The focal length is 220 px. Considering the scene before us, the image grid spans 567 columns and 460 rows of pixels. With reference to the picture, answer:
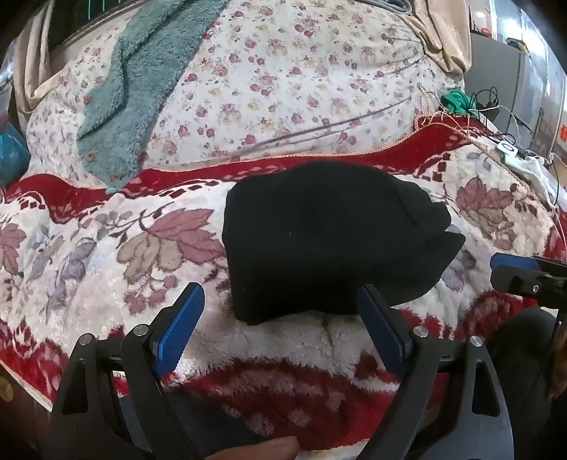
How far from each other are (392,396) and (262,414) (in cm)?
10.7

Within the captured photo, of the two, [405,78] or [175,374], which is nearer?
[175,374]

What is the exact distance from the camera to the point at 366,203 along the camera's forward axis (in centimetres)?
19.2

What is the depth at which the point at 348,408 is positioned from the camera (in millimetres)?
123

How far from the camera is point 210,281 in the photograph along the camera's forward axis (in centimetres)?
19.9

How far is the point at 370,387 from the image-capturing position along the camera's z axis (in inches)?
5.19

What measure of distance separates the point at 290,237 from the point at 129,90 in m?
0.568

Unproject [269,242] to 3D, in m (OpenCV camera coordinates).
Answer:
(-0.009, 0.009, 0.173)

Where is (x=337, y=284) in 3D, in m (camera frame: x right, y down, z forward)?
(0.043, 0.040, 0.158)

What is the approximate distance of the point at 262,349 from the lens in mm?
156

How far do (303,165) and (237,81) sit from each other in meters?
0.376

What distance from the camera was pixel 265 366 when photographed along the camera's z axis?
0.146 m

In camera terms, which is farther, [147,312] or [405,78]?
[405,78]

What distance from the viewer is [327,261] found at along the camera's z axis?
161 millimetres

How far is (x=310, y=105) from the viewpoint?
0.452 m

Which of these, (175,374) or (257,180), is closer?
(175,374)

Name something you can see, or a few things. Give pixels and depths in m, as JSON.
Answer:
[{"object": "black pants", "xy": [326, 241], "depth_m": 0.170}, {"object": "teal fleece garment", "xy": [124, 106], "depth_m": 0.373}, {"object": "flowered quilt", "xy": [284, 88], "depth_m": 0.443}]

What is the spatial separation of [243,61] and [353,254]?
1.718 feet
